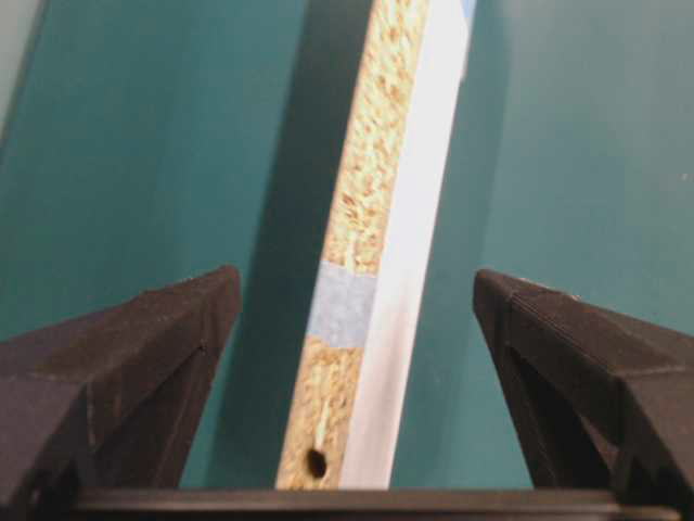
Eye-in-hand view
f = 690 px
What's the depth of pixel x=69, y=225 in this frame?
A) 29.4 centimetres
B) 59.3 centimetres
A
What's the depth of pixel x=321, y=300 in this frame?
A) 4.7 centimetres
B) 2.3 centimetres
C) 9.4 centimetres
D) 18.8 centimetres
D
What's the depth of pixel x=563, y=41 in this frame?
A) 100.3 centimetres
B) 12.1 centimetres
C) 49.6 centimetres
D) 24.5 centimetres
D
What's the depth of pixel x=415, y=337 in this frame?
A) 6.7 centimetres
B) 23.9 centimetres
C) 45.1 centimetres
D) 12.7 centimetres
B
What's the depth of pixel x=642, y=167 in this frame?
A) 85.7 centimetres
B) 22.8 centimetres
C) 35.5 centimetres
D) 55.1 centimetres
B
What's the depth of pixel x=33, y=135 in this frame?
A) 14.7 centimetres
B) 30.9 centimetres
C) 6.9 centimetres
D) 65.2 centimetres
B
